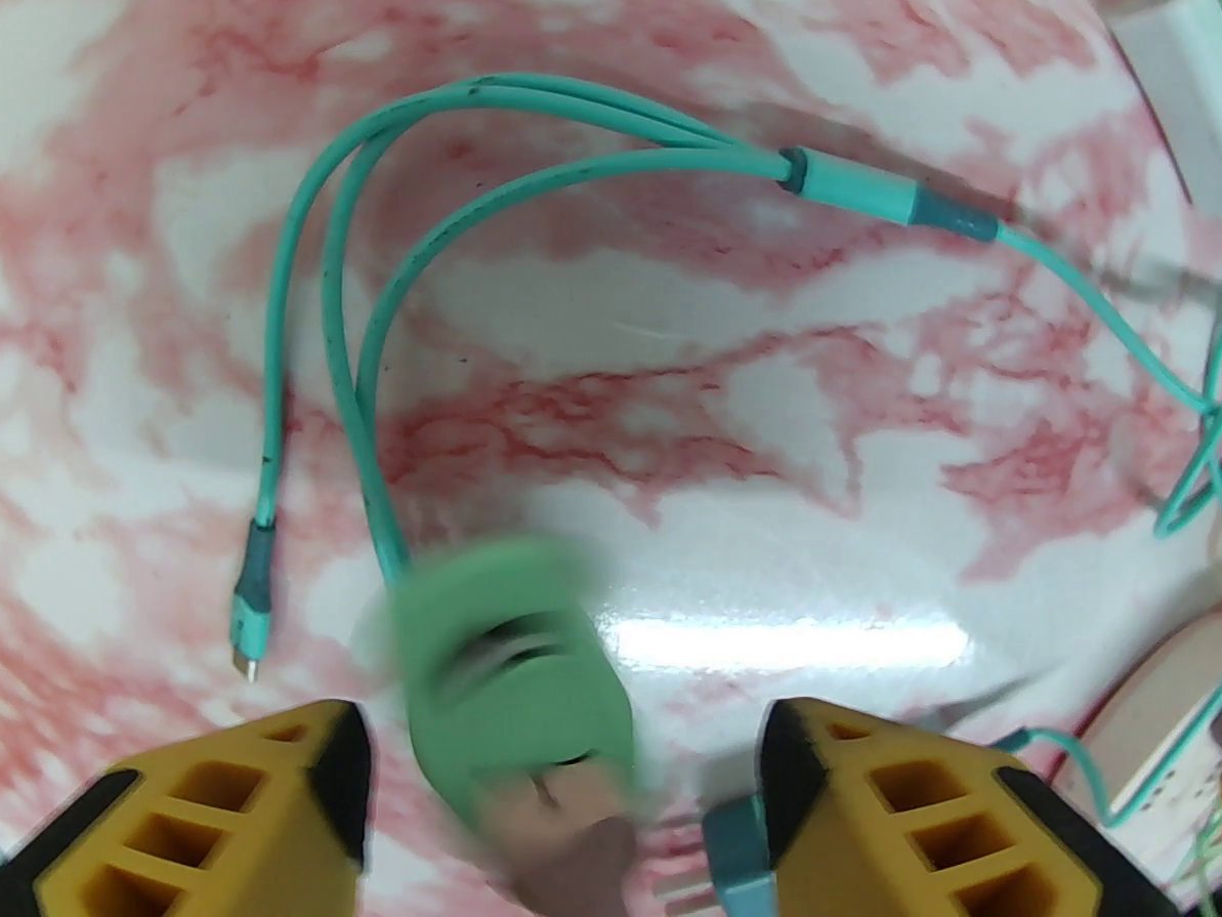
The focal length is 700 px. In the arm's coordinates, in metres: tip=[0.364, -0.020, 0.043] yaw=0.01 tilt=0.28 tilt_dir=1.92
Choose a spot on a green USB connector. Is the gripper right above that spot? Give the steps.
Green USB connector: pixel (251, 597)
Where the gripper would land: (545, 589)
Error right in the image: about -0.061 m
Error up in the image: about -0.004 m
Image right, in the arm's axes = (cos(yaw), sin(yaw)) = (cos(0.01), sin(0.01)) = (1.000, 0.010)
Image up, in the arm's axes = (-sin(yaw), cos(yaw)) = (-0.010, 1.000)
Move = error right * image right + error up * image up = -0.061 * (1.000, 0.010) + (-0.004) * (-0.010, 1.000) = (-0.061, -0.005) m
Target = tip + move = (0.364, -0.020) + (-0.061, -0.005) = (0.303, -0.025) m
Distance to move = sqrt((-0.061)^2 + (-0.005)^2) = 0.061 m
Lined up (within 0.02 m)? 0.061 >= 0.02, so no
